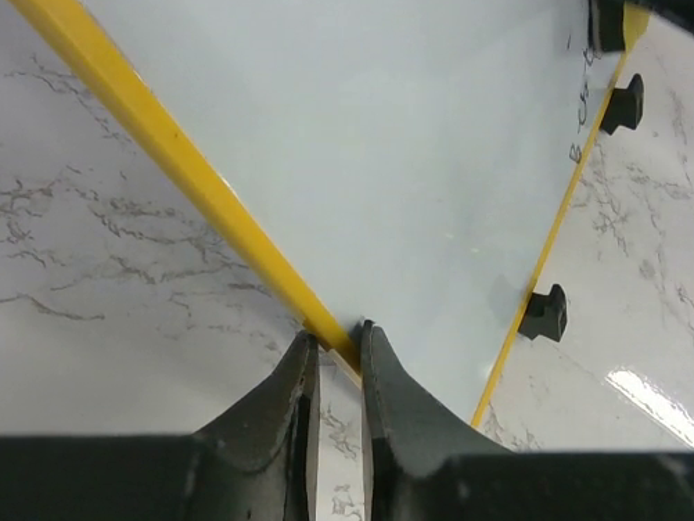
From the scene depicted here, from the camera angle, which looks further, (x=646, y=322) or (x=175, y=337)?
(x=646, y=322)

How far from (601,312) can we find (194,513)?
305mm

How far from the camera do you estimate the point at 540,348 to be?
27.9 cm

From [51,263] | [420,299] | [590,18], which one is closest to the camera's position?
[420,299]

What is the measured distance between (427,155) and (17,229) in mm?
151

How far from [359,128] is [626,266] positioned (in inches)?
9.78

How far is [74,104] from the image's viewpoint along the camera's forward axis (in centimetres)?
21.6

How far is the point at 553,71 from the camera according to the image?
8.91 inches

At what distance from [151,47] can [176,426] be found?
0.156 metres

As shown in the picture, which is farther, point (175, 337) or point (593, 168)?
point (593, 168)

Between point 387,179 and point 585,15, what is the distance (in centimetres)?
16.8

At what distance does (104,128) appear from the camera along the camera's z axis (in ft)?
0.717

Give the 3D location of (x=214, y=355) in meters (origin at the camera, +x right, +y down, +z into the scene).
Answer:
(-0.053, 0.038, 0.215)

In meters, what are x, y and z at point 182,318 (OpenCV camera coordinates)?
(-0.065, 0.023, 0.214)

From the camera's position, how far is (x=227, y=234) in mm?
103

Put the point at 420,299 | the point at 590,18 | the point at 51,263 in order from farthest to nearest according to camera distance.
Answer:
the point at 590,18 → the point at 51,263 → the point at 420,299

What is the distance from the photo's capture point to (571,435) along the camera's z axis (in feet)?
0.899

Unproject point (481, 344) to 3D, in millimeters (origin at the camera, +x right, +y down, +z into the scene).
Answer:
(54, 34, 218)

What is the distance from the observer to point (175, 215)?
22.2cm

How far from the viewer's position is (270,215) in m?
0.112

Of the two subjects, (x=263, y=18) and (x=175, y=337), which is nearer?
(x=263, y=18)

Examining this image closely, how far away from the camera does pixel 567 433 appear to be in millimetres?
273

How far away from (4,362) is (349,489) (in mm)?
140
